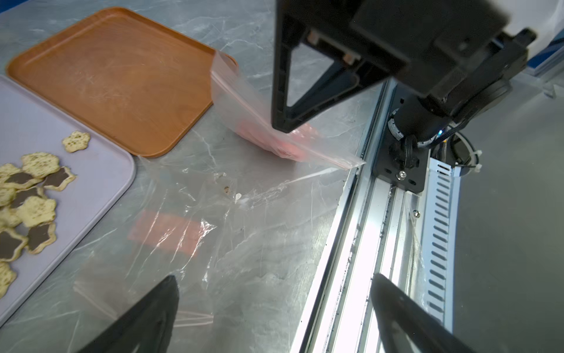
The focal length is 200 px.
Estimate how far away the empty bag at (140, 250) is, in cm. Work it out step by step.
Real size: about 13.3 cm
Endpoints: (96, 242), (214, 266)
Size in the image = sqrt((214 - 96)^2 + (266 - 242)^2) = 120 px
Distance from the camera = focal length * real size / size in the image = 200 * 13.3 / 120 = 22.2 cm
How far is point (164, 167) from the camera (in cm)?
26.4
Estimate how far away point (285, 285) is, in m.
0.217
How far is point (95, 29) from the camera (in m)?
0.370
